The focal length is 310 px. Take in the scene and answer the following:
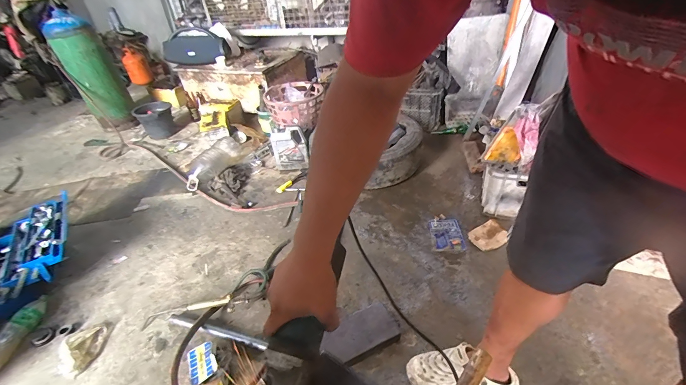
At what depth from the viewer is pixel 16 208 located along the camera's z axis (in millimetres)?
1618

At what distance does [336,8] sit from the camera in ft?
8.30

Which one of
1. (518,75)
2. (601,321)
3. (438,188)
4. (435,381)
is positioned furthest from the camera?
(518,75)

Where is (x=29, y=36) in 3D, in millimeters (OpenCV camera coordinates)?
(-1795, -892, 1785)

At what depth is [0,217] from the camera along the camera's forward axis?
157.6 cm

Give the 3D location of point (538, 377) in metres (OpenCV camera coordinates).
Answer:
(0.565, 0.537, 0.903)

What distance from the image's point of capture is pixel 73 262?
4.394 feet

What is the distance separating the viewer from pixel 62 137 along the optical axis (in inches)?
85.49

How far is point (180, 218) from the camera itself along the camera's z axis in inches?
61.59

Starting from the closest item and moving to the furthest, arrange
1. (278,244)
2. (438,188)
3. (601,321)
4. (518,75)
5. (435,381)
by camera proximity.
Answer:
(435,381) → (601,321) → (278,244) → (438,188) → (518,75)

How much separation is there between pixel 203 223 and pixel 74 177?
98.6 cm

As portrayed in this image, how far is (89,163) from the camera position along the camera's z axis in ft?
6.33

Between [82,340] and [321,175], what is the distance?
120.2 centimetres

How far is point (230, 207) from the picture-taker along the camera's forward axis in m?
1.56

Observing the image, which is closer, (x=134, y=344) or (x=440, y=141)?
(x=134, y=344)

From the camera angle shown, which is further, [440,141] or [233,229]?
[440,141]

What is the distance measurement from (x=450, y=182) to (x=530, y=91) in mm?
789

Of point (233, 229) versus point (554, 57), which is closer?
point (233, 229)

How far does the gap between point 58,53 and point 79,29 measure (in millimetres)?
224

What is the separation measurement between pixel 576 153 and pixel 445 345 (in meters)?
0.77

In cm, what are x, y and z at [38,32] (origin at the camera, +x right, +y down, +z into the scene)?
(-171.9, -90.5, 175.8)

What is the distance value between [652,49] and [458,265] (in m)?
1.13

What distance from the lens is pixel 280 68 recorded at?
7.642 feet
